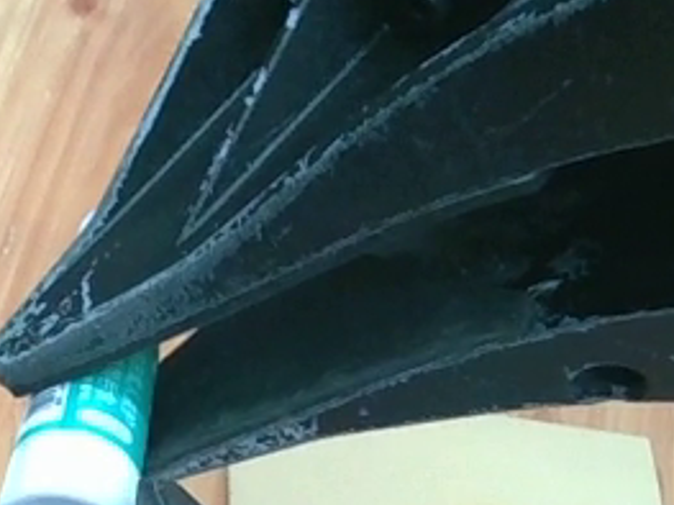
**Question:** Can you tell how far the point at (162, 467) is from the camera? Answer in a sentence.
**Answer:** Looking through the camera, the point at (162, 467) is about 16.5 centimetres away.

**Question:** Of the point at (539, 188) and the point at (106, 119), which has the smaller depth? Answer in a sentence.
**Answer:** Looking at the point at (539, 188) and the point at (106, 119), the camera sits closer to the point at (539, 188).

**Question:** what is distance of the point at (583, 462) to the camera
Answer in a sentence.
**Answer:** The image puts the point at (583, 462) at a depth of 53.7 centimetres.

**Question:** the point at (293, 262) further from lens than the point at (439, 242)
(Y/N)
**Answer:** N

**Question:** How far off is the point at (439, 242) from the point at (267, 285)? Answer in a sentence.
**Answer:** As the crow flies, the point at (267, 285) to the point at (439, 242) is 3.1 centimetres.

**Question:** i need the depth for the point at (267, 285)
Answer in a sentence.
**Answer:** Looking through the camera, the point at (267, 285) is about 14.7 centimetres away.

**Question:** Work out how far the point at (162, 467) is from the point at (106, 119). Answer in a sentence.
**Answer:** The Euclidean distance from the point at (162, 467) to the point at (106, 119) measures 33.9 centimetres.

